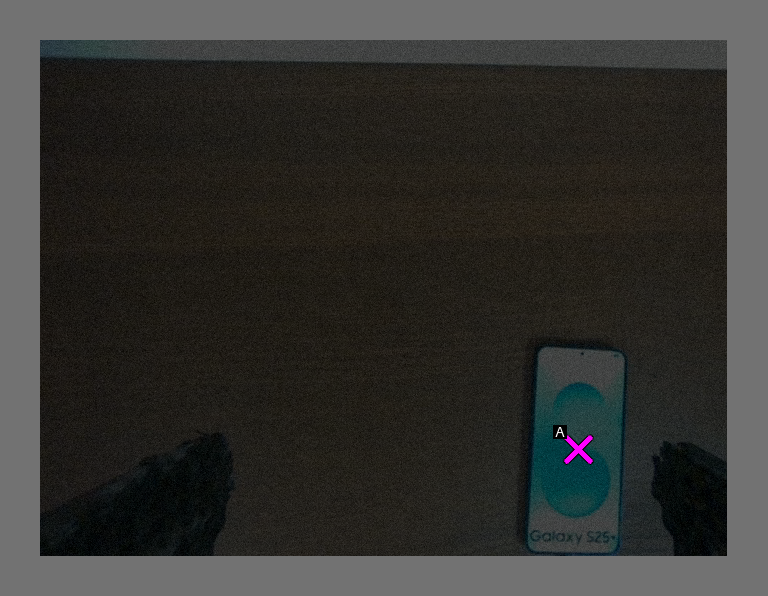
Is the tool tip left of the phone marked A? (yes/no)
yes
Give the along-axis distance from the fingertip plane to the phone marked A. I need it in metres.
0.205
